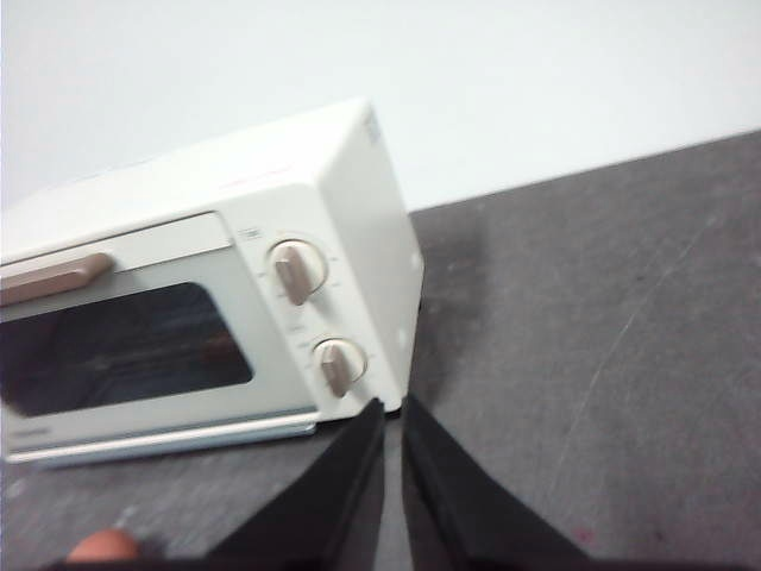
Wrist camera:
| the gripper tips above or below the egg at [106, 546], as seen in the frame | above |
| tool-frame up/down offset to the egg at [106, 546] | 200 millimetres down |
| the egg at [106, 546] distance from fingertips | 305 millimetres |
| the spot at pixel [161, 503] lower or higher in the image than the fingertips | lower |
